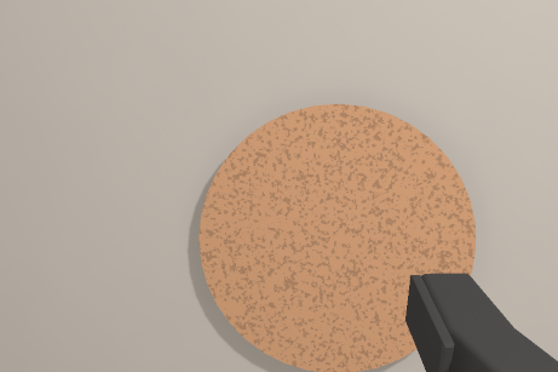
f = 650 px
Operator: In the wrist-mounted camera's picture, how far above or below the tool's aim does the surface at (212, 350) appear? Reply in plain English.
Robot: Approximately 7.8 cm down.
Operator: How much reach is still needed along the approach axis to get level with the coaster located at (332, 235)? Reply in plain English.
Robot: I'd say 8.9 cm.
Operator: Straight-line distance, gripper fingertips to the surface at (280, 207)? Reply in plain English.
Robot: The surface at (280, 207) is 10.0 cm away.
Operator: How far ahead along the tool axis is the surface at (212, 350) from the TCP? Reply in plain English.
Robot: About 8.6 cm, forward only.
